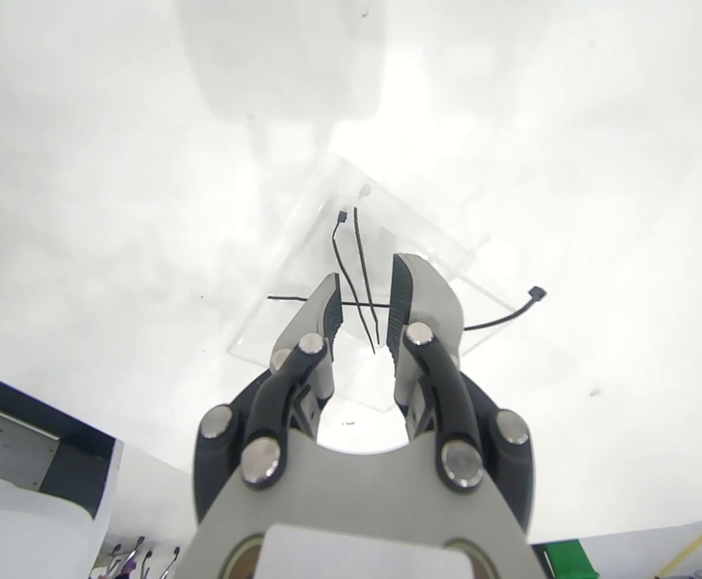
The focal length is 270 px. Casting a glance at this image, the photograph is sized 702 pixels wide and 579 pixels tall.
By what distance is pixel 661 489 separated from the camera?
31.5cm

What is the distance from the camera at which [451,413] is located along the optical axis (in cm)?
6.7

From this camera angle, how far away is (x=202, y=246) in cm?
14.2

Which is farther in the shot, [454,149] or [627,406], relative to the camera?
[627,406]

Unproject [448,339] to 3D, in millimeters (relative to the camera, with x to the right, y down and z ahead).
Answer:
(33, 17, 89)

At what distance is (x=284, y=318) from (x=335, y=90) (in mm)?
125

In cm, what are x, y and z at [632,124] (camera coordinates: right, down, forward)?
(11.9, -7.0, 10.1)

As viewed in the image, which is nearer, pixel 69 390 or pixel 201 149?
pixel 201 149

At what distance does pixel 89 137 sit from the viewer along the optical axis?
11.2 centimetres

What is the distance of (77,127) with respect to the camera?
0.361 feet

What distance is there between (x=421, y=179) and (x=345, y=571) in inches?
4.92

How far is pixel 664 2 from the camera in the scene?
0.08 m

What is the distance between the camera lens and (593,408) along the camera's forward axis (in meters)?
0.22

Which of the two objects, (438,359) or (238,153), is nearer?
(438,359)

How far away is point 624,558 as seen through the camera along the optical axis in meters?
2.40

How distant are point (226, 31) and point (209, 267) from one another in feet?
0.34

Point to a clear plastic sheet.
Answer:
[436,248]

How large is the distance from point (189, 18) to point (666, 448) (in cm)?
48.0
